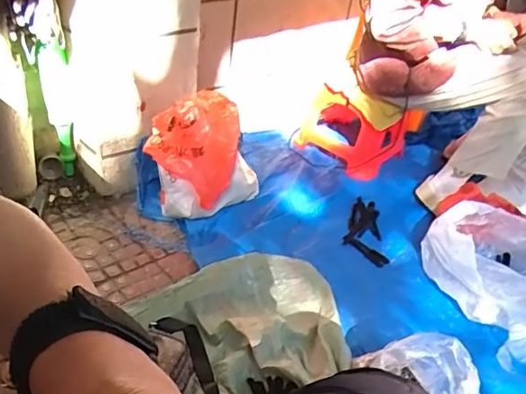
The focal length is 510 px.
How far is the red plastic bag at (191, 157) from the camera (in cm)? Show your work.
Edges: (154, 116), (228, 186)
Physical span ~ 25.6 cm
Span in pixels = sqrt((228 - 154)**2 + (186 - 116)**2) = 102 px
Distance = focal length * physical span / span in pixels = 510 * 25.6 / 102 = 128.0 cm
